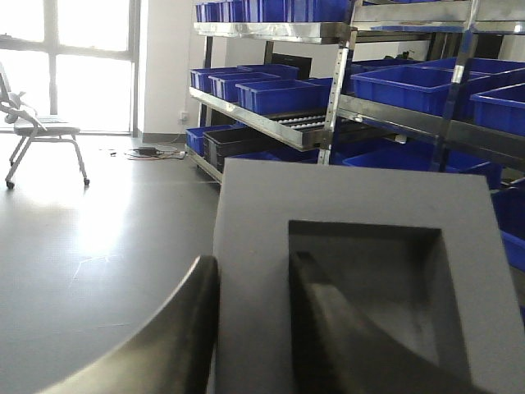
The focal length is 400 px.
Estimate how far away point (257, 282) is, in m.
0.116
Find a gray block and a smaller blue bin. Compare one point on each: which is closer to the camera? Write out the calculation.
Gray block: pixel (265, 194), depth ≈ 12.7 cm
Smaller blue bin: pixel (287, 94), depth ≈ 257.7 cm
Compare the depths: 12.7 < 257.7
Closer to the camera: gray block
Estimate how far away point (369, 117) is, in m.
1.860
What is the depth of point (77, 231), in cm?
243.2
